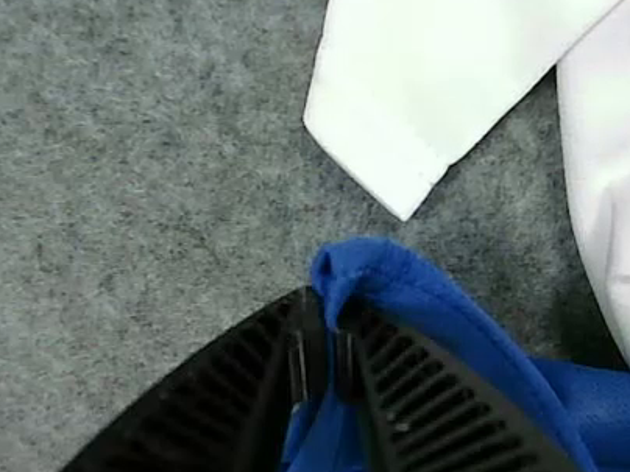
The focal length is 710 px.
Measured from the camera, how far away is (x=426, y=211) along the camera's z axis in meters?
0.171

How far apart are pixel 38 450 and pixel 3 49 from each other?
0.100 meters

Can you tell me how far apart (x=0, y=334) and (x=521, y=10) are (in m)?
0.146

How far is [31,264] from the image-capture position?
0.178 metres

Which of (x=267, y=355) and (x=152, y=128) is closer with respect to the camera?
(x=267, y=355)

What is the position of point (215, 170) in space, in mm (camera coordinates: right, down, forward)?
(-24, -16, 170)

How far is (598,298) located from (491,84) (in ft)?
0.182

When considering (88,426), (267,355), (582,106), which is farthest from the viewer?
(88,426)

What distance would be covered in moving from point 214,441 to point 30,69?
111 millimetres

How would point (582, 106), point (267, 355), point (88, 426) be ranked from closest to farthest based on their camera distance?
point (267, 355) → point (582, 106) → point (88, 426)

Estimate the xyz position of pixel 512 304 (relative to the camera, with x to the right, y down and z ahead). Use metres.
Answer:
(0.049, 0.017, 0.175)

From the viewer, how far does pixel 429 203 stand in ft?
0.559

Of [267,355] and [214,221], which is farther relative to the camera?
[214,221]

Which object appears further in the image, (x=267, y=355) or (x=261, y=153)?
(x=261, y=153)

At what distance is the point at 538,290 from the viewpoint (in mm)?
174

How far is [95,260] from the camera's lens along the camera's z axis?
6.96 inches

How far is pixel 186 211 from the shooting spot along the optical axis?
17.3 cm

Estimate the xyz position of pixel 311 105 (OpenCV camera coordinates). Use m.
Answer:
(-0.001, -0.030, 0.160)

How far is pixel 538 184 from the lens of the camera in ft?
0.552

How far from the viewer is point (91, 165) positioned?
0.562ft

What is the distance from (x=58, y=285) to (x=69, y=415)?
0.034m

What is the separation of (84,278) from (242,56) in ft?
0.218

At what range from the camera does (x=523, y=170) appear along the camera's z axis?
0.167 m
